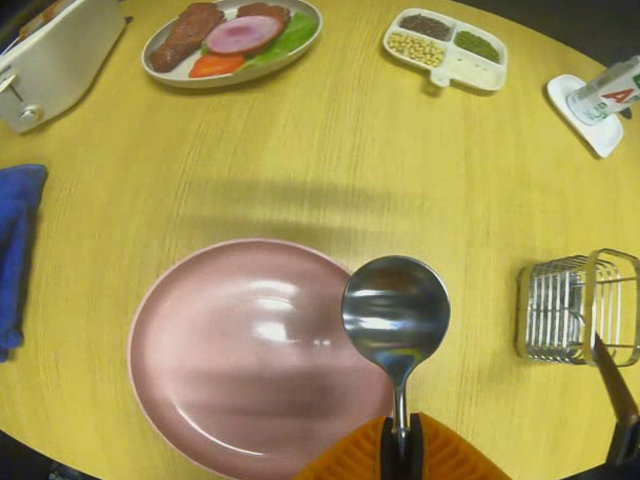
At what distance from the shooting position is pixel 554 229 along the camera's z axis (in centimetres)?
31.9

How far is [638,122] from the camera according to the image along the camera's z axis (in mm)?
429

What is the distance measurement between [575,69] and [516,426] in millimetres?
676

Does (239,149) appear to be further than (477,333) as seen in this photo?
Yes

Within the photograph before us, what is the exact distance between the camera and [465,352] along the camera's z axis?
27.1cm

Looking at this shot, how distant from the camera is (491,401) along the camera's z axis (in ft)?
0.847

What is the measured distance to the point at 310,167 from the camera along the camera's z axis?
0.310 meters

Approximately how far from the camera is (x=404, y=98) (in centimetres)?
34.7

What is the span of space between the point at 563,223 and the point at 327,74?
1.092 feet

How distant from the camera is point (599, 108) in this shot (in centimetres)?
33.8

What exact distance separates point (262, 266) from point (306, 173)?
0.105 metres

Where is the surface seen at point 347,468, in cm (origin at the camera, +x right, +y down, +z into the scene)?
(0.4, 8.1, 8.6)

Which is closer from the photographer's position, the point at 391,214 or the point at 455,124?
the point at 391,214

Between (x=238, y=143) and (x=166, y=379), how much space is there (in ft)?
0.791

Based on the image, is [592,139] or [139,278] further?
[592,139]

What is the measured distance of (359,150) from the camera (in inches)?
12.61

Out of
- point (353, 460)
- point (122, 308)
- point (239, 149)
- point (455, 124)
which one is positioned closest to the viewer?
point (353, 460)

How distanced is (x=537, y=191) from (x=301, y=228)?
0.873 ft

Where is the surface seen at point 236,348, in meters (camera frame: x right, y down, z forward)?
(-0.068, 0.092, 0.251)

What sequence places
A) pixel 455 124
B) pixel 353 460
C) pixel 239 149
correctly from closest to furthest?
pixel 353 460
pixel 239 149
pixel 455 124

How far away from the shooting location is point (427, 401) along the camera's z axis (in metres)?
0.256

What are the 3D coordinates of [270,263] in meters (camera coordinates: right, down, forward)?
(-0.038, 0.019, 0.263)

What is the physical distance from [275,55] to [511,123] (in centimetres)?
29.0
